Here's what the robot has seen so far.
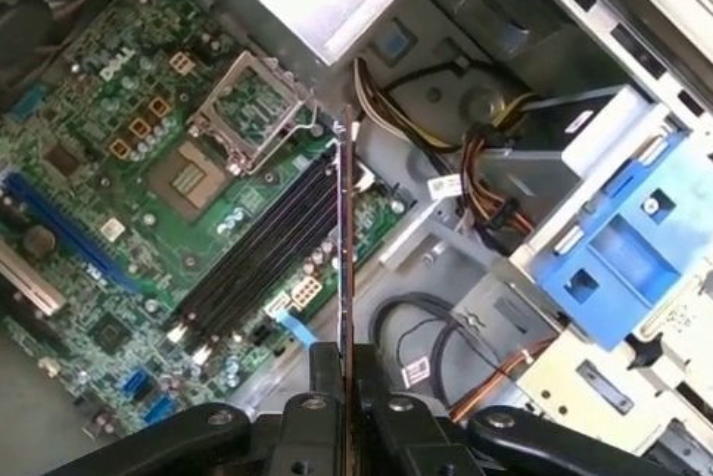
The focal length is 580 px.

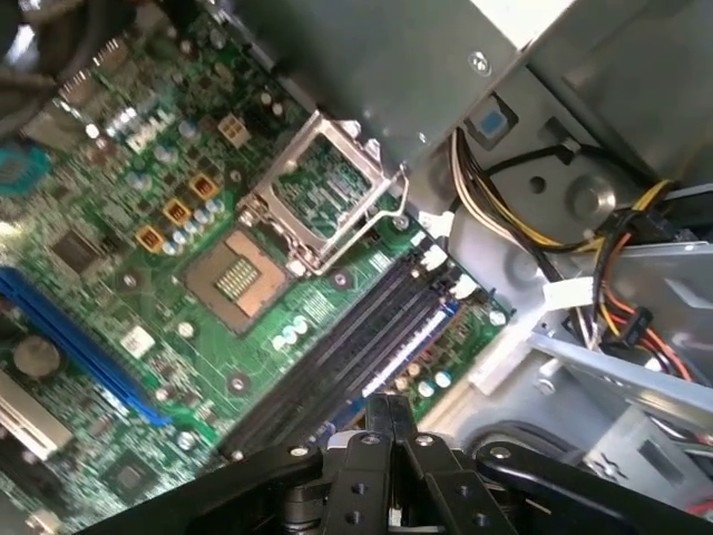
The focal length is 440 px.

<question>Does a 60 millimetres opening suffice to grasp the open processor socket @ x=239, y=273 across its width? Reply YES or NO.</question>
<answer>YES</answer>
